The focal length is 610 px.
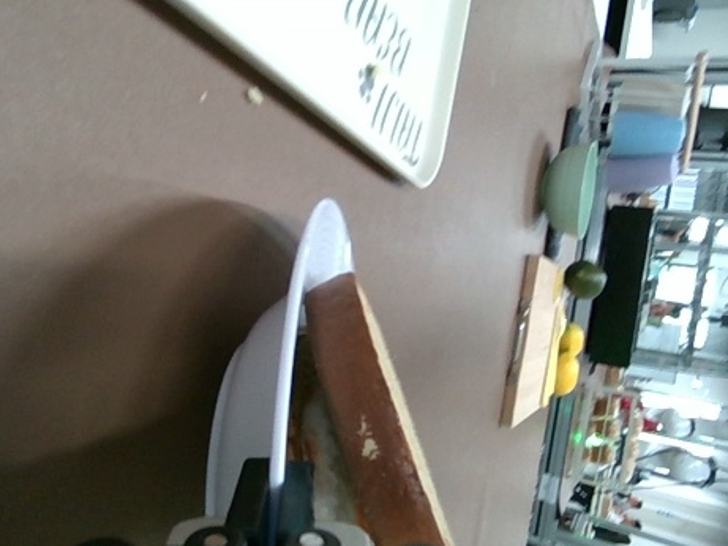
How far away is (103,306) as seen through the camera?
0.617ft

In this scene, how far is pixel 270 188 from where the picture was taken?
0.266 meters

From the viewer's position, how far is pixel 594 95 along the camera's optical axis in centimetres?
108.9

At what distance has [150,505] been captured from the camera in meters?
0.217

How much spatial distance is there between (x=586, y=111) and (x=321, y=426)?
1014mm

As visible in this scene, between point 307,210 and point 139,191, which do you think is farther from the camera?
point 307,210

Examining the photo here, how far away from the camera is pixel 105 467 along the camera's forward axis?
0.195 meters

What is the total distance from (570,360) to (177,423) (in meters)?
1.012

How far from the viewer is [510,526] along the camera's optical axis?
1.050 meters

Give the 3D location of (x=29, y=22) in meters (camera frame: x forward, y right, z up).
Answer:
(0.154, -0.088, 0.066)

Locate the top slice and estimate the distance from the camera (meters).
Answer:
[364,400], 0.172 meters

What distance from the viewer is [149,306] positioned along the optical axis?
8.13 inches

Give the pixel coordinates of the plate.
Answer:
(316, 258)

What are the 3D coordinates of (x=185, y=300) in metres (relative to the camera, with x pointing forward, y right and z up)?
(0.224, -0.067, -0.010)

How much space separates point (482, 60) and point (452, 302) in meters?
0.208

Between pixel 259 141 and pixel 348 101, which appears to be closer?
pixel 259 141

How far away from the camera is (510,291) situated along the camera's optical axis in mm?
771

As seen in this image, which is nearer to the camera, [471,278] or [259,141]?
[259,141]

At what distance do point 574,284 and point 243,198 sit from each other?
2.940 feet
